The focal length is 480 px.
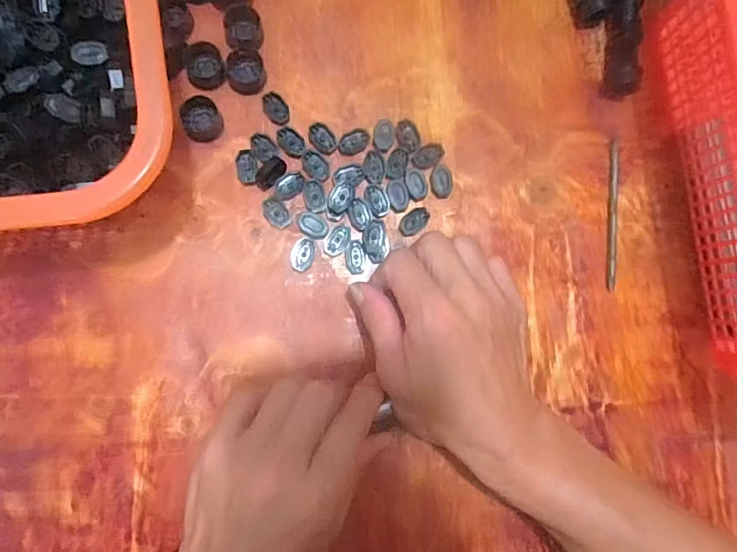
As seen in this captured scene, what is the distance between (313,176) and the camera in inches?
12.63

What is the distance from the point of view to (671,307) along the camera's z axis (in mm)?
355

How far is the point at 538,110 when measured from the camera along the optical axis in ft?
1.168

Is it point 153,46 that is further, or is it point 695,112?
point 695,112

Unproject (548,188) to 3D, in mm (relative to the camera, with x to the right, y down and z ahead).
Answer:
(129, -63, 350)

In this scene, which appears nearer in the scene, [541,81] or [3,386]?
[3,386]

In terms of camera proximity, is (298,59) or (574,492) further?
(298,59)

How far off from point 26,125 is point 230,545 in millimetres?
257

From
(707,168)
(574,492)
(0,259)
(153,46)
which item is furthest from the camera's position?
(707,168)

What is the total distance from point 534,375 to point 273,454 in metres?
0.188

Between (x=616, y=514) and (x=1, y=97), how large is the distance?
41.9cm

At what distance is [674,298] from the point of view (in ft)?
1.162

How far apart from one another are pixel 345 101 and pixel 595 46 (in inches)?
7.71

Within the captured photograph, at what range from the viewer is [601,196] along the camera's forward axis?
13.93 inches

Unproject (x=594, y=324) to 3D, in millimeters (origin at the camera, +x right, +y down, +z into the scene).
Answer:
(160, 34, 346)

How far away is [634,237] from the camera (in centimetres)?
35.6

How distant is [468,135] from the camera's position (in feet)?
1.134

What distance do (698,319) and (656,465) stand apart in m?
0.108

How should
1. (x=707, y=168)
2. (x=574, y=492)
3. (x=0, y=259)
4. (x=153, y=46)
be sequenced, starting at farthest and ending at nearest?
(x=707, y=168), (x=0, y=259), (x=574, y=492), (x=153, y=46)

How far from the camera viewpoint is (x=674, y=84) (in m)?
0.353

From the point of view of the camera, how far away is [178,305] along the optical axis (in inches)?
12.00

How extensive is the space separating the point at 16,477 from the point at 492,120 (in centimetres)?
38.7

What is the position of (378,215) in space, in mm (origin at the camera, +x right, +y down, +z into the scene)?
(7, -41, 325)
